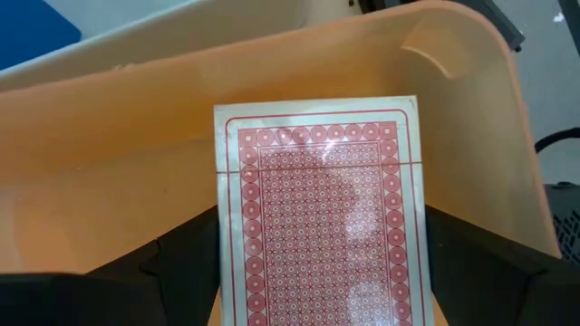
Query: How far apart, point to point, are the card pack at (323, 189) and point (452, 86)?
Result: 49 millimeters
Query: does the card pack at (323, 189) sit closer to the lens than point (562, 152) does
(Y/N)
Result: Y
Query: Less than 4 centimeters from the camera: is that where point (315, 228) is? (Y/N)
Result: N
